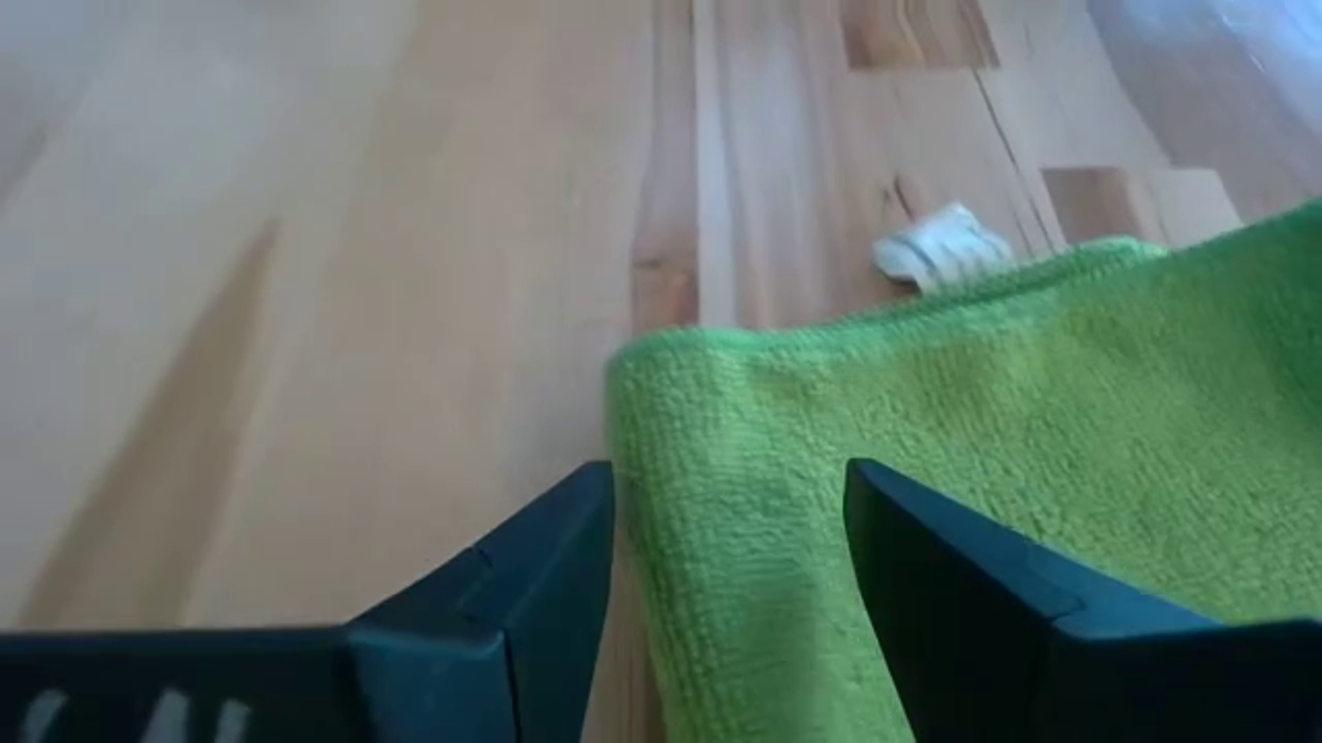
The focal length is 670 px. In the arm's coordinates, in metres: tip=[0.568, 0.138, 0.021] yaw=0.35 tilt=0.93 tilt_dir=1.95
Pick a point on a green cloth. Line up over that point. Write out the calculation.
Green cloth: pixel (1089, 393)
Going straight down, the gripper lands at: (727, 511)
Offset right in the image: about 0.074 m
Offset up in the image: about 0.026 m
Image right, in the arm's axes = (cos(yaw), sin(yaw)) = (cos(0.35), sin(0.35)) = (0.939, 0.343)
Image up, in the arm's axes = (-sin(yaw), cos(yaw)) = (-0.343, 0.939)
Move = offset right * image right + offset up * image up = 0.074 * (0.939, 0.343) + 0.026 * (-0.343, 0.939) = (0.061, 0.050) m
Target = tip + move = (0.568, 0.138) + (0.061, 0.050) = (0.629, 0.188) m
Distance to move = sqrt(0.061^2 + 0.050^2) = 0.079 m
Already lined up (within 0.02 m)? 0.079 >= 0.02, so no
